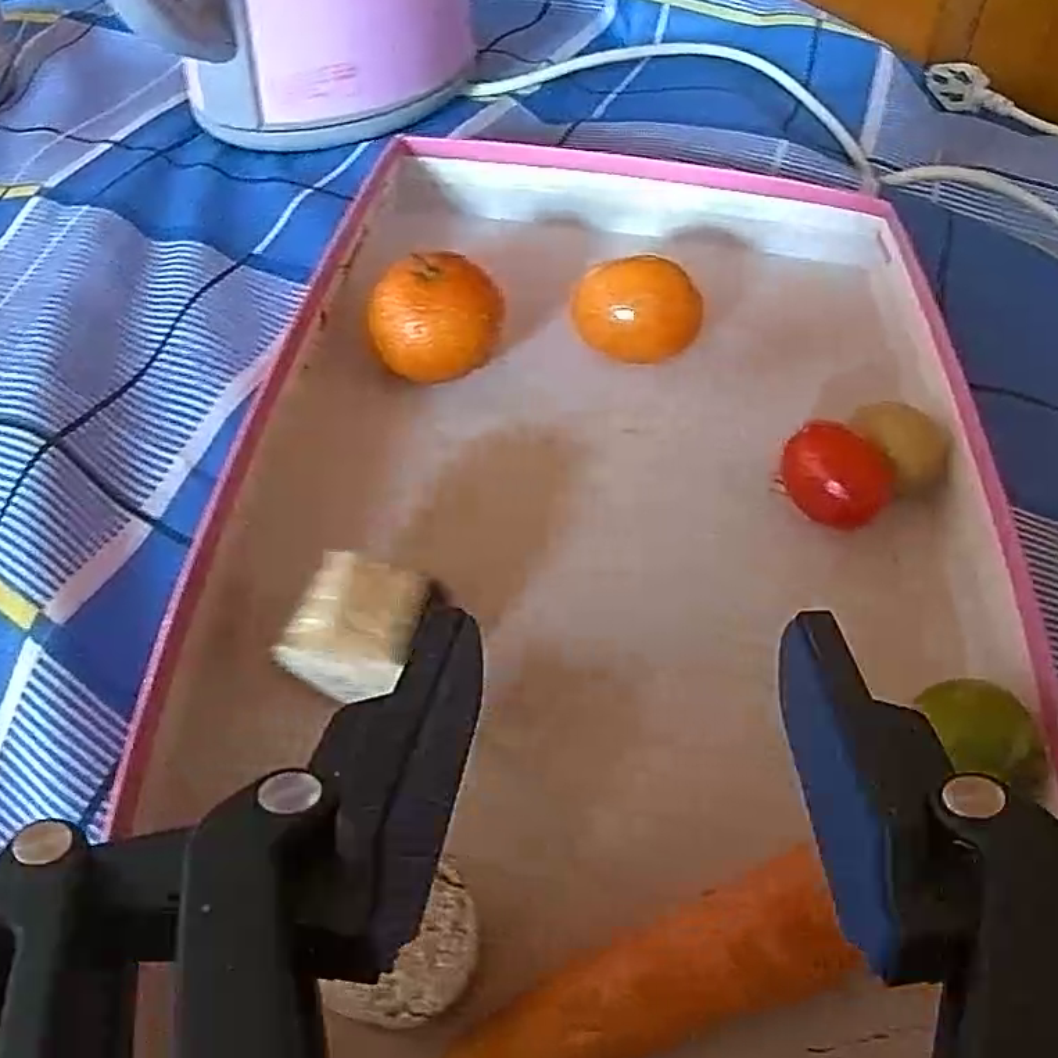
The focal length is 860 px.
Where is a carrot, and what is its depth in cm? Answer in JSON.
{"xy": [753, 944], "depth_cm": 12.5}
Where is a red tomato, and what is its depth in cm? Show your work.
Position in the image: (838, 476)
Endpoints: (785, 443), (881, 507)
Span in the image = √((881 - 785)² + (507 - 443)²) = 115 px
Actual span ≈ 3.1 cm
Depth = focal length × actual span / span in the image = 860 × 3.1 / 115 = 23.2 cm
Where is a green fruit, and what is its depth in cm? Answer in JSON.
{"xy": [983, 725], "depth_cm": 15.8}
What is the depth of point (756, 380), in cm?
26.7
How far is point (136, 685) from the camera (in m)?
0.167
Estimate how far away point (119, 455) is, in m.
0.215
